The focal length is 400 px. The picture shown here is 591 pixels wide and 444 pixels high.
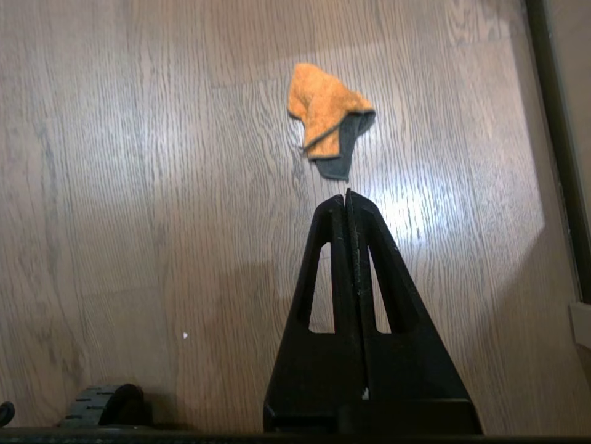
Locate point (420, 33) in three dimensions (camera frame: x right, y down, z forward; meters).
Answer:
(0.195, -0.296, 0.607)

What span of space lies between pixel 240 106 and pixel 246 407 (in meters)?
0.461

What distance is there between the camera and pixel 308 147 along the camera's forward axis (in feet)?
1.938

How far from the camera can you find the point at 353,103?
1.863ft

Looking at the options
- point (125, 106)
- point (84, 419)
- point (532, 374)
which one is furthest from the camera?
point (125, 106)

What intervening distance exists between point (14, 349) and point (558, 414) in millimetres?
840

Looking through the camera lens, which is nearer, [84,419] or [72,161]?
[84,419]

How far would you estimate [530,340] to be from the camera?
56.9 centimetres

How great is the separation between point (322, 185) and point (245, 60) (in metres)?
0.235

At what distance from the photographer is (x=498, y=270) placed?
578 millimetres

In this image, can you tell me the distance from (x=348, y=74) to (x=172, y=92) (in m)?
0.280

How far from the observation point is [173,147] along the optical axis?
628 mm

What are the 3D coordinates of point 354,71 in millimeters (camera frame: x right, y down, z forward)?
(89, -235, 611)

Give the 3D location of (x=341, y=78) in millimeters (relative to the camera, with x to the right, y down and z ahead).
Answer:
(69, -225, 611)

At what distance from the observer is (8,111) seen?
2.152ft

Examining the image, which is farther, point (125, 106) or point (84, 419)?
point (125, 106)

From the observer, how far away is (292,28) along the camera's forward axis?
623 millimetres

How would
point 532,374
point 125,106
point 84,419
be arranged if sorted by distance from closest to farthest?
point 84,419, point 532,374, point 125,106

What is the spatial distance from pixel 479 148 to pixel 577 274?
23.8 cm

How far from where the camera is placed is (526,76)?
596 millimetres

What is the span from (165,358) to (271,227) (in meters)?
0.258

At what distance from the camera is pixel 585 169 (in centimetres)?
51.6
